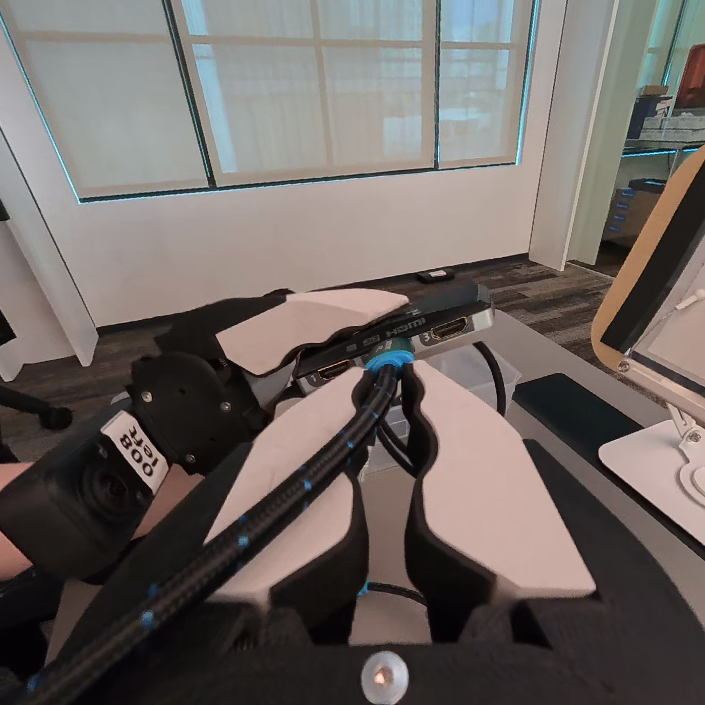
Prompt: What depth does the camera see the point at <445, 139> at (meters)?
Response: roughly 3.03 meters

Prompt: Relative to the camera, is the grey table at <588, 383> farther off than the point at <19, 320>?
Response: no

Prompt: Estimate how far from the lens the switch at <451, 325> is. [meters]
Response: roughly 0.17 meters

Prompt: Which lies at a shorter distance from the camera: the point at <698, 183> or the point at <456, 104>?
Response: the point at <698, 183>

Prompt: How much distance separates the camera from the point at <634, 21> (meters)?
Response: roughly 2.71 meters

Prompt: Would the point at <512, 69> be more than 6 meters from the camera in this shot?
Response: no

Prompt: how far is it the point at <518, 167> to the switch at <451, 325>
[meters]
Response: roughly 3.59 meters

